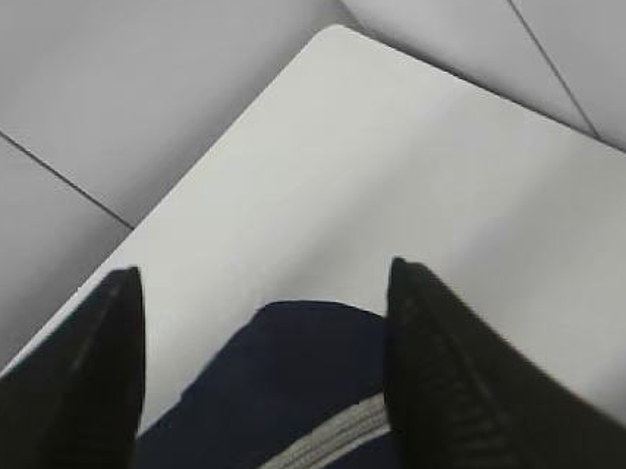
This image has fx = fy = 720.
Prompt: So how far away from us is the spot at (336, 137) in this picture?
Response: about 69.7 cm

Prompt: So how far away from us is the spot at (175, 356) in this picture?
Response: about 65.7 cm

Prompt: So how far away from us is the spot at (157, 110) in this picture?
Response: about 85.7 cm

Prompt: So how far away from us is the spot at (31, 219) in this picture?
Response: about 87.2 cm

